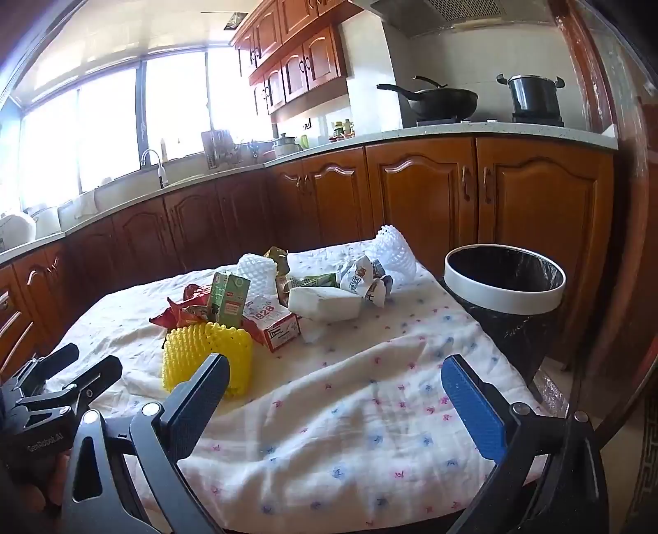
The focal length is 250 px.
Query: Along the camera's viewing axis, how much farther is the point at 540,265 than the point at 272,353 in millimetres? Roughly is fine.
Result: Roughly 53 millimetres.
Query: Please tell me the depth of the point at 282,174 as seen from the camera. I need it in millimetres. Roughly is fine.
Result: Roughly 1306 millimetres.
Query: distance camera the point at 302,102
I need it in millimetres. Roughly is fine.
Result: Roughly 1430 millimetres.
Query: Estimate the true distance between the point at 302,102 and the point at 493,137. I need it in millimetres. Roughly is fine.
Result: Roughly 1426 millimetres.
